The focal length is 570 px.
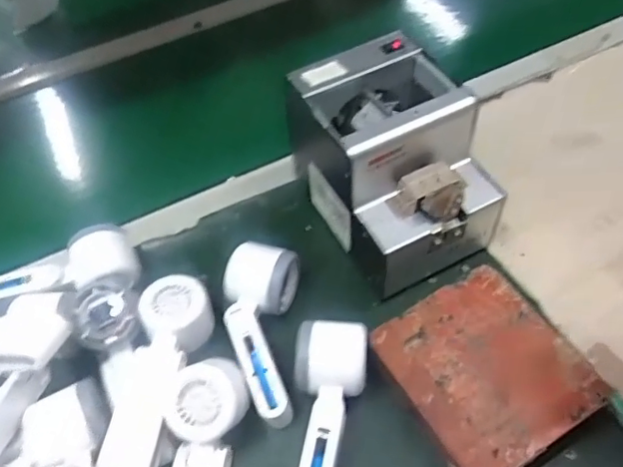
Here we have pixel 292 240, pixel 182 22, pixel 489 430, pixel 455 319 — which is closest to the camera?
pixel 489 430

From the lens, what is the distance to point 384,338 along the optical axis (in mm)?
462

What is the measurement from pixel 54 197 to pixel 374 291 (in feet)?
2.370

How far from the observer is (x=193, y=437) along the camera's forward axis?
1.384 ft

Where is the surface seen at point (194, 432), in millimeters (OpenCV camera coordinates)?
(-87, 148, 420)

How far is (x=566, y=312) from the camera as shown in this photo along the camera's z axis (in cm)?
50.7

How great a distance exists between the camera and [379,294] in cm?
52.5

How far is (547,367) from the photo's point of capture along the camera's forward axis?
0.436 metres

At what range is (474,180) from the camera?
49.8 cm

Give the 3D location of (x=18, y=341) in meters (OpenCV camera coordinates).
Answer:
(-0.219, 0.081, 0.424)

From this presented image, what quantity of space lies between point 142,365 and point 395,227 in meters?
0.238

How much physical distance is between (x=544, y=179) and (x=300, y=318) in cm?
30.1

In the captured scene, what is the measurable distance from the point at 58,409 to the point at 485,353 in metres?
0.337

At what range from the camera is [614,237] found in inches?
21.97

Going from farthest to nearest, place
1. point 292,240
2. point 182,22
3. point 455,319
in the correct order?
point 182,22 > point 292,240 > point 455,319

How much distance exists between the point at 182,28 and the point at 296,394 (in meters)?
0.572

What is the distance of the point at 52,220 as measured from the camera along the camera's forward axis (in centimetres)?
103.1

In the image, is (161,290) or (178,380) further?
(161,290)

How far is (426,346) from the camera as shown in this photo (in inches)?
17.86

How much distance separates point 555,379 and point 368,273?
0.593 feet

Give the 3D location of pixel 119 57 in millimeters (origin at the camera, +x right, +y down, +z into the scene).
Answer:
(-270, -248, 797)

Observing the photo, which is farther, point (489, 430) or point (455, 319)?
point (455, 319)

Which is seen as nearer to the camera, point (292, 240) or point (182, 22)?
point (292, 240)
